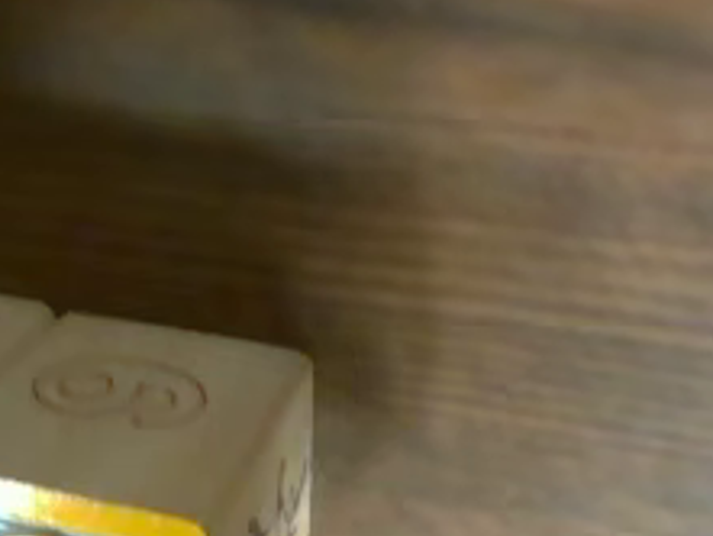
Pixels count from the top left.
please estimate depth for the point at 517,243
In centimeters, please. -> 10.2 cm.
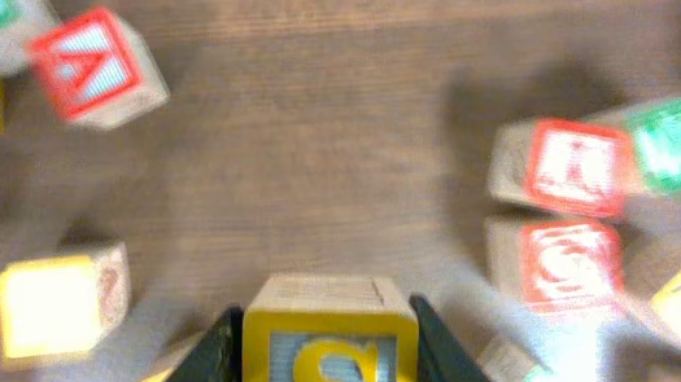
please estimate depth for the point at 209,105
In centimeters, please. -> 16.8 cm.
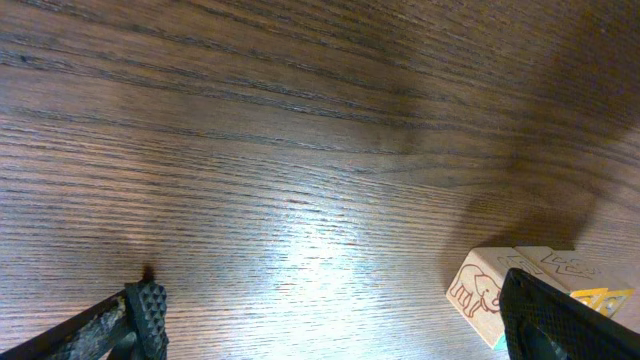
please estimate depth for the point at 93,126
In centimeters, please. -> 7.3 cm.
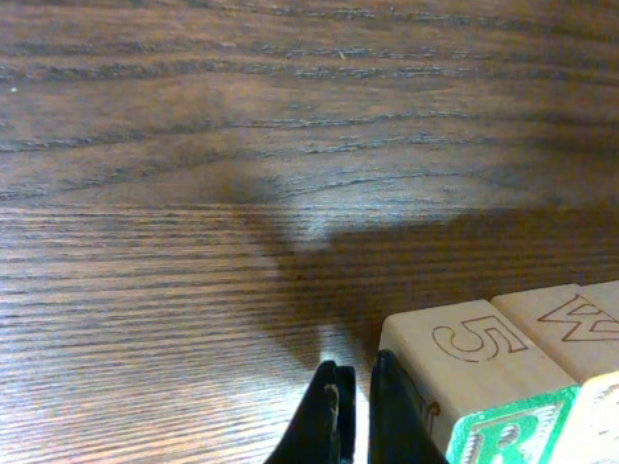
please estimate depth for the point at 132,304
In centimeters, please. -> 8.1 cm.
